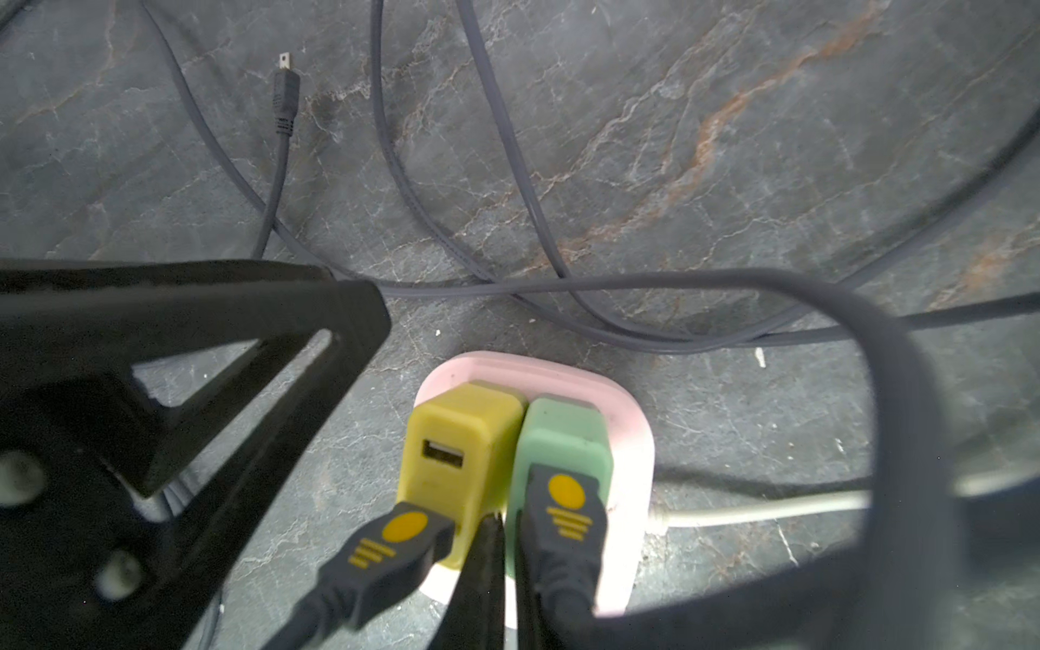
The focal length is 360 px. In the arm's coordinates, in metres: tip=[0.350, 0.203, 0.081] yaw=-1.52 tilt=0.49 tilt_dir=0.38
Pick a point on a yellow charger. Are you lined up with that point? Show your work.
Yellow charger: pixel (463, 427)
Where the gripper would land: (511, 531)
Offset right in the picture ≈ -0.014 m
Offset up in the picture ≈ 0.024 m
Picture right, in the arm's axes = (cos(yaw), sin(yaw)) = (cos(-1.52), sin(-1.52)) = (0.051, -0.999)
Picture up, in the arm's axes = (-sin(yaw), cos(yaw)) = (0.999, 0.051)
Move = offset right × picture right + offset up × picture up = -0.014 × (0.051, -0.999) + 0.024 × (0.999, 0.051) = (0.023, 0.015) m
New position = tip + move = (0.350, 0.203) + (0.023, 0.015) = (0.373, 0.218) m
Distance to move = √(0.023² + 0.015²) = 0.027 m
Lined up (within 0.02 m)? 0.027 ≥ 0.02, so no
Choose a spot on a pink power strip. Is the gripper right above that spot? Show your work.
Pink power strip: pixel (536, 377)
Where the gripper would land: (511, 531)
Offset right in the picture ≈ 0.002 m
Offset up in the picture ≈ 0.031 m
Picture right, in the arm's axes = (cos(yaw), sin(yaw)) = (cos(-1.52), sin(-1.52)) = (0.051, -0.999)
Picture up, in the arm's axes = (-sin(yaw), cos(yaw)) = (0.999, 0.051)
Move = offset right × picture right + offset up × picture up = 0.002 × (0.051, -0.999) + 0.031 × (0.999, 0.051) = (0.031, 0.000) m
New position = tip + move = (0.350, 0.203) + (0.031, 0.000) = (0.381, 0.203) m
Distance to move = √(0.031² + 0.000²) = 0.031 m
Lined up (within 0.02 m)? 0.031 ≥ 0.02, so no
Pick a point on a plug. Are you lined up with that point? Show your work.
Plug: pixel (287, 79)
Where the gripper would land: (511, 531)
Offset right in the picture ≈ -0.125 m
Offset up in the picture ≈ 0.163 m
Picture right, in the arm's axes = (cos(yaw), sin(yaw)) = (cos(-1.52), sin(-1.52)) = (0.051, -0.999)
Picture up, in the arm's axes = (-sin(yaw), cos(yaw)) = (0.999, 0.051)
Move = offset right × picture right + offset up × picture up = -0.125 × (0.051, -0.999) + 0.163 × (0.999, 0.051) = (0.156, 0.133) m
New position = tip + move = (0.350, 0.203) + (0.156, 0.133) = (0.506, 0.336) m
Distance to move = √(0.156² + 0.133²) = 0.205 m
Lined up (within 0.02 m)? 0.205 ≥ 0.02, so no
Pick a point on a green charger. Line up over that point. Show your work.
Green charger: pixel (565, 441)
Where the gripper would land: (511, 531)
Offset right in the picture ≈ 0.013 m
Offset up in the picture ≈ 0.022 m
Picture right, in the arm's axes = (cos(yaw), sin(yaw)) = (cos(-1.52), sin(-1.52)) = (0.051, -0.999)
Picture up, in the arm's axes = (-sin(yaw), cos(yaw)) = (0.999, 0.051)
Move = offset right × picture right + offset up × picture up = 0.013 × (0.051, -0.999) + 0.022 × (0.999, 0.051) = (0.023, -0.012) m
New position = tip + move = (0.350, 0.203) + (0.023, -0.012) = (0.373, 0.191) m
Distance to move = √(0.023² + (-0.012)²) = 0.026 m
Lined up already (within 0.02 m)? 0.026 ≥ 0.02, so no
